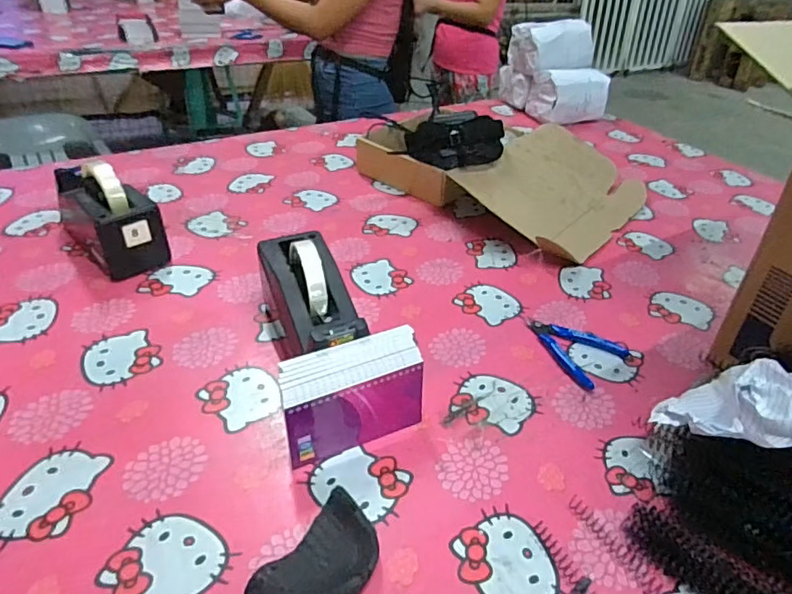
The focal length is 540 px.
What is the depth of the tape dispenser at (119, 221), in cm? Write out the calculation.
Endpoints: (96, 161), (128, 279)
Actual size ≈ 16.8 cm
Apparent size = sqrt((128 - 96)^2 + (279 - 161)^2) = 122 px
Depth = focal length * actual size / apparent size = 540 * 16.8 / 122 = 74.4 cm
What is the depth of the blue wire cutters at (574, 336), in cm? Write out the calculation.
Endpoints: (529, 322), (634, 359)
Actual size ≈ 13.3 cm
Apparent size = sqrt((634 - 529)^2 + (359 - 322)^2) = 111 px
Depth = focal length * actual size / apparent size = 540 * 13.3 / 111 = 64.7 cm
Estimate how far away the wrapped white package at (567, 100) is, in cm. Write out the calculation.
Endpoints: (527, 97), (608, 97)
Actual size ≈ 20.2 cm
Apparent size = 608 - 527 = 81 px
Depth = focal length * actual size / apparent size = 540 * 20.2 / 81 = 134.7 cm
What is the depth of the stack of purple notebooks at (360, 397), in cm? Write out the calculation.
Endpoints: (284, 417), (422, 374)
Actual size ≈ 13.9 cm
Apparent size = sqrt((422 - 284)^2 + (417 - 374)^2) = 145 px
Depth = focal length * actual size / apparent size = 540 * 13.9 / 145 = 51.8 cm
